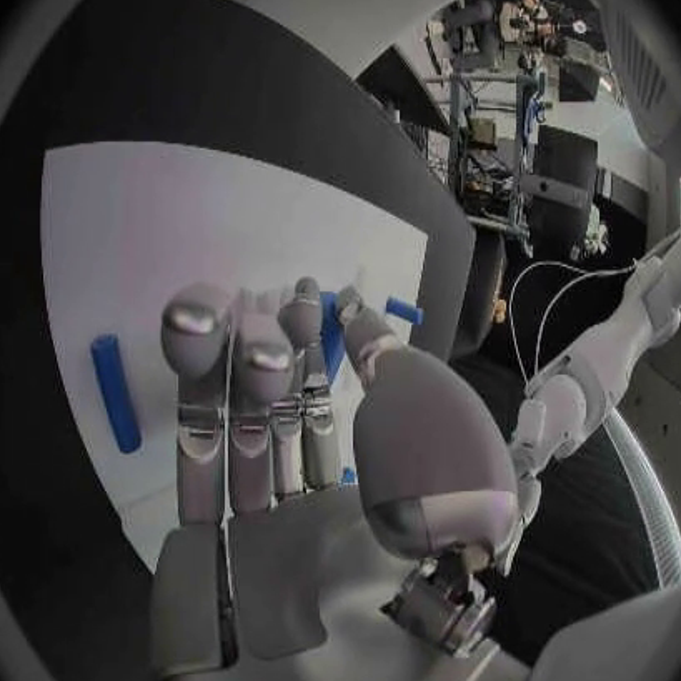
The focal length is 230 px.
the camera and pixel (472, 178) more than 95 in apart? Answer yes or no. No
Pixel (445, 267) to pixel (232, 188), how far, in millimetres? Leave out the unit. 413
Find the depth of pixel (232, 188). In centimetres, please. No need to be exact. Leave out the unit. 11
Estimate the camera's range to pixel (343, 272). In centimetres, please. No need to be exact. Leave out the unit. 19
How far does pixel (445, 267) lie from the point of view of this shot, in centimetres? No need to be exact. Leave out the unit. 42
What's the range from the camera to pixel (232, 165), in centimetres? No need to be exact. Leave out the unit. 11
